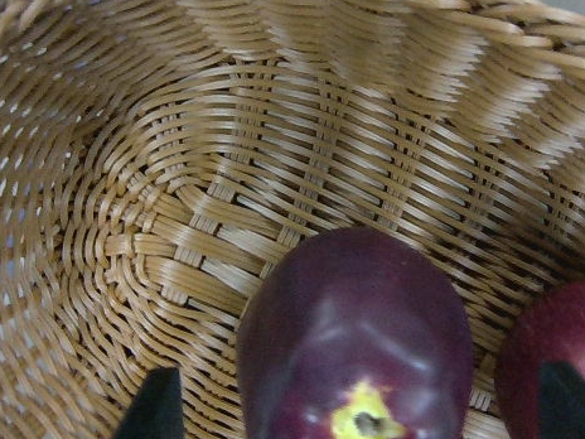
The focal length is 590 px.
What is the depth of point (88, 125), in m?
0.231
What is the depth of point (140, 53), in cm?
21.6
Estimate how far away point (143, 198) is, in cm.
23.8
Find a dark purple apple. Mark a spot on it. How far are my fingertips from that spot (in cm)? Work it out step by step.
Where the fingertips would meet: pixel (355, 377), depth: about 16.0 cm
Dark purple apple: pixel (356, 343), depth: about 16.1 cm
Ahead = object depth - fingertip depth = 16.1 - 16.0 = 0.1 cm
Right of the fingertips: about 0.0 cm
Down from the fingertips: about -0.9 cm
Distance = sqrt(ahead^2 + right^2 + down^2) = sqrt(0.1^2 + 0.0^2 + (-0.9)^2) = 0.9 cm
